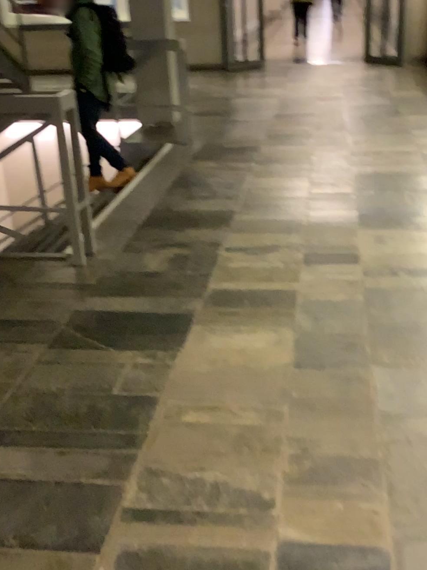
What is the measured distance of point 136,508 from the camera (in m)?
2.00

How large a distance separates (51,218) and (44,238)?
0.66 ft

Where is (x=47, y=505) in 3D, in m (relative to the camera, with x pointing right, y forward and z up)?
(-0.48, 2.06, -0.64)

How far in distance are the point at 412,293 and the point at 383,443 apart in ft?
3.81

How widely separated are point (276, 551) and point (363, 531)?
25cm

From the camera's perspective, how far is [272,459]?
2150 mm

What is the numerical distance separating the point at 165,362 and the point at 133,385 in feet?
0.64

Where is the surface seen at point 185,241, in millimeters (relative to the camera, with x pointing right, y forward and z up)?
(-164, 3964, 251)

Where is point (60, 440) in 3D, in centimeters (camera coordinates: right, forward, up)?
(-50, 233, -51)

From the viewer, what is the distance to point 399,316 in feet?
9.82

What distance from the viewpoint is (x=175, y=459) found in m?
2.19

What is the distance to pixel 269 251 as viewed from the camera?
3.77 metres

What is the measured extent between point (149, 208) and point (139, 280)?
1.20 meters

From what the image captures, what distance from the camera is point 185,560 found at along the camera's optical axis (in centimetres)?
182

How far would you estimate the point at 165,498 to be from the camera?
204cm

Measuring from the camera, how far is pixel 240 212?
173 inches

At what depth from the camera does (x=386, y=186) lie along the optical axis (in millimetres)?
4652
